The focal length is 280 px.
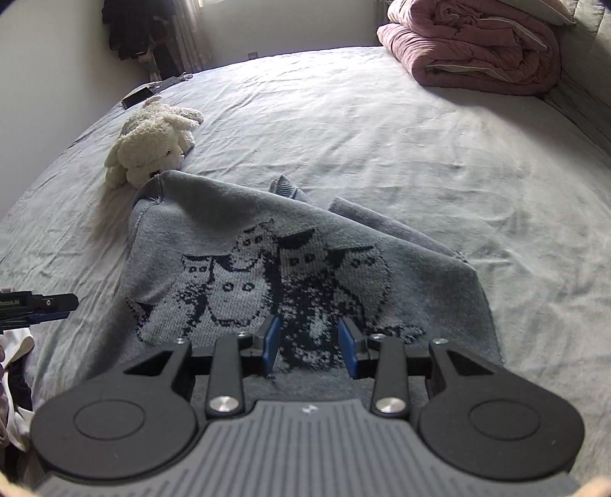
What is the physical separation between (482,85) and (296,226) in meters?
0.716

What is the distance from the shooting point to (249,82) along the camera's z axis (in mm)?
816

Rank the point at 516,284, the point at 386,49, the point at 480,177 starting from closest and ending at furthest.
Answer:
the point at 516,284, the point at 480,177, the point at 386,49

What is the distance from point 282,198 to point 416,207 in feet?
0.525

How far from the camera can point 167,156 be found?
0.446 m

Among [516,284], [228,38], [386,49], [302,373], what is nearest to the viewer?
[302,373]

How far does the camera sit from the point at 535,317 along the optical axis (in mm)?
204

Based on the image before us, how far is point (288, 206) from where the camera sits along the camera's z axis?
0.312 metres

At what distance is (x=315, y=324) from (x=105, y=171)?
668mm

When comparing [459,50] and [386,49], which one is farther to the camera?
[386,49]

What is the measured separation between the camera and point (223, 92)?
0.792 meters

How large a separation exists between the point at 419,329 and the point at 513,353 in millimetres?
96

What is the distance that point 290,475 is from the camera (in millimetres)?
38

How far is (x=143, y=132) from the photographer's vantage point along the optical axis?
1.305 ft

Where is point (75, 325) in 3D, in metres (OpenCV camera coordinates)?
(-0.308, 0.095, 0.276)

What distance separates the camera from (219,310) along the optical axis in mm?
262

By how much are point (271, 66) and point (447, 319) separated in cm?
110.0

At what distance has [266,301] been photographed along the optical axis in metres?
0.261

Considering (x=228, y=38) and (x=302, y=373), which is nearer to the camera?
(x=302, y=373)

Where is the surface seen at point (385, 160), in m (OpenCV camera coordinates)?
(0.115, -0.137, 0.391)

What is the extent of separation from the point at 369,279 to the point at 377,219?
78 millimetres

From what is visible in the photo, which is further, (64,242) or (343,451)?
(64,242)

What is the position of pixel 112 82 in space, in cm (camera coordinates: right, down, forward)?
(-159.6, -140.2, 159.8)
